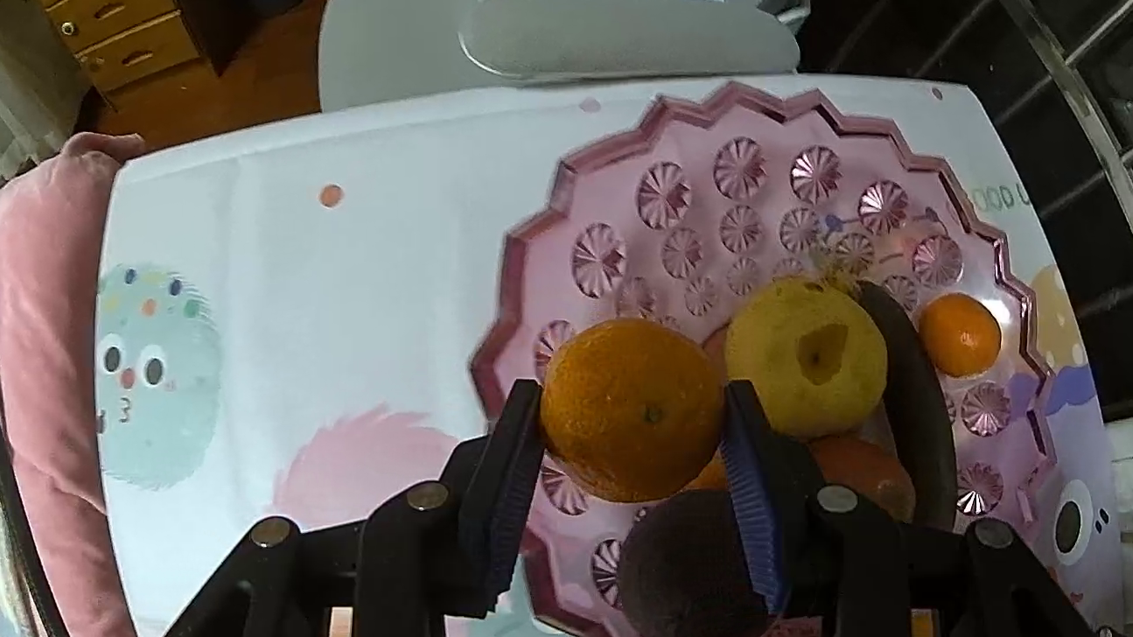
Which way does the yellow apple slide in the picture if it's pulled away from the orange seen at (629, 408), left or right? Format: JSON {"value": "right"}
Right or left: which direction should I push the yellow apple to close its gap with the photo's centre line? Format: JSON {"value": "left"}
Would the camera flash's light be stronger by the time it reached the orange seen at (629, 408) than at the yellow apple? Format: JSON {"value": "yes"}
